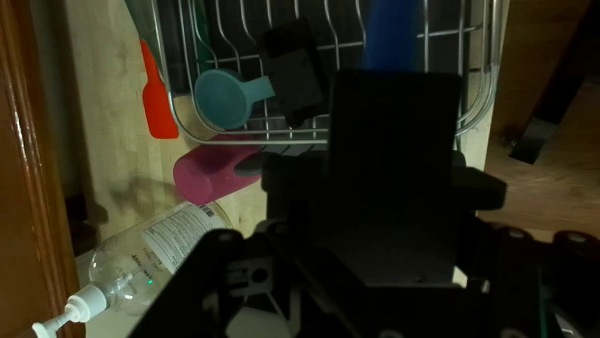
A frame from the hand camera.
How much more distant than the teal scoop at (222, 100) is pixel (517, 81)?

28 inches farther.

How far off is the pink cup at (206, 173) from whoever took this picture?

The pink cup at (206, 173) sits about 14 inches away.

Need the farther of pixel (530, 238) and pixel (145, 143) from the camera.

Pixel (145, 143) is deeper.

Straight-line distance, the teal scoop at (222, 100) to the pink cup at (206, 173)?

The distance is about 4 inches.

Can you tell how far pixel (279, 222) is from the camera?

5 inches from the camera.

